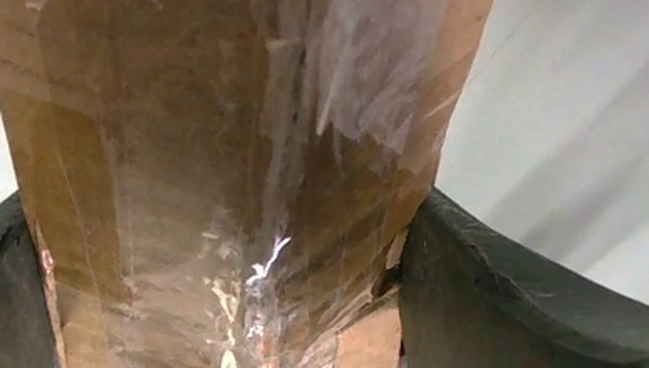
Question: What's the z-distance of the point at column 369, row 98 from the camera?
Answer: The point at column 369, row 98 sits about 0.099 metres away.

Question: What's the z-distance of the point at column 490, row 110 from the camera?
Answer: The point at column 490, row 110 sits about 0.393 metres away.

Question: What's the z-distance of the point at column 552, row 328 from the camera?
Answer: The point at column 552, row 328 sits about 0.078 metres away.

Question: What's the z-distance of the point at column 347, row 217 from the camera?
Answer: The point at column 347, row 217 sits about 0.115 metres away.

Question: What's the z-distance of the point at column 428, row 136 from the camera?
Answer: The point at column 428, row 136 sits about 0.113 metres away.

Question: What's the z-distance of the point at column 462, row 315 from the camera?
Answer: The point at column 462, row 315 sits about 0.104 metres away.

